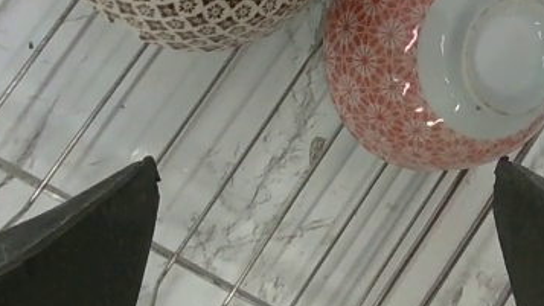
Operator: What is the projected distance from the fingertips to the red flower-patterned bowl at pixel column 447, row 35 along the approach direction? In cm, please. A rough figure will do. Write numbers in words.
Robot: eight centimetres
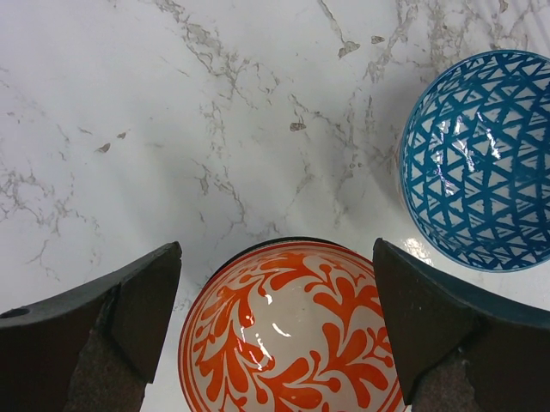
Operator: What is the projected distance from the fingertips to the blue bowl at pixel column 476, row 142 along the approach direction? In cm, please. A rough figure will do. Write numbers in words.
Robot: nine centimetres
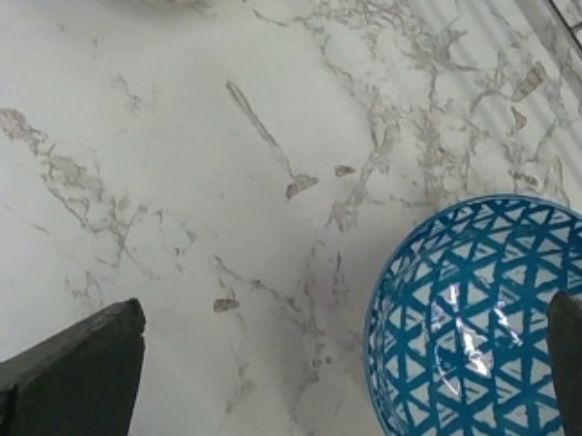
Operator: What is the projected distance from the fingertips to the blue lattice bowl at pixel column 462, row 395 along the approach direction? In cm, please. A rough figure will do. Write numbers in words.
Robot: five centimetres
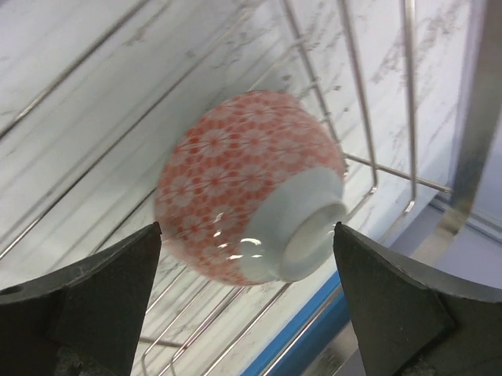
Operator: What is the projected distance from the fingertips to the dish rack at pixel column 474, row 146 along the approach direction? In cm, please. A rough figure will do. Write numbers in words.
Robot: four centimetres
